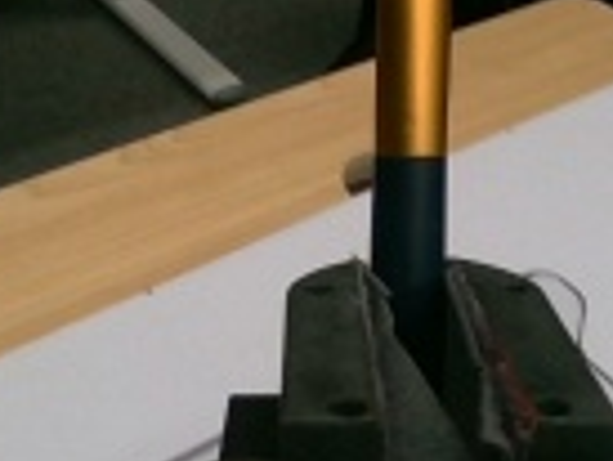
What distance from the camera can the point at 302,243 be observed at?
15.14 inches

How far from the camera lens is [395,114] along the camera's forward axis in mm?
113

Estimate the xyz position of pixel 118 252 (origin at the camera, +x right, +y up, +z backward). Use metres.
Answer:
(-0.077, -0.010, -0.401)

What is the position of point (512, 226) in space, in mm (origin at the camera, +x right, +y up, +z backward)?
(87, 1, -411)

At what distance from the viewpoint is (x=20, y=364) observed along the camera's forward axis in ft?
1.07

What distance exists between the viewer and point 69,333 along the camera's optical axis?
0.34 metres

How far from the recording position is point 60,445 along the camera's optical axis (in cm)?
30.4

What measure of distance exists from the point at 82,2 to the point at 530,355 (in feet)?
6.00

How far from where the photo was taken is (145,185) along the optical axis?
17.06 inches

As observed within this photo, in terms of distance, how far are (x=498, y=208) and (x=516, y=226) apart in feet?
0.04

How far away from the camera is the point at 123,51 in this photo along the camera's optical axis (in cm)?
171.5

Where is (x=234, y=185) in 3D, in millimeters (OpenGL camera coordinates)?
(-32, 20, -441)

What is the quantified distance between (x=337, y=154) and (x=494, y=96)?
10.8cm

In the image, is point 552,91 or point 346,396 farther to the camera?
point 552,91

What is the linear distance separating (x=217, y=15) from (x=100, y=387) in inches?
61.39

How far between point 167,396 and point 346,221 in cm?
11.6

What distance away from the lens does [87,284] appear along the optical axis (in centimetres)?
38.5

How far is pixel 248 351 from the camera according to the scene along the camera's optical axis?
1.111 ft

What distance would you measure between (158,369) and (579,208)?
0.20 m
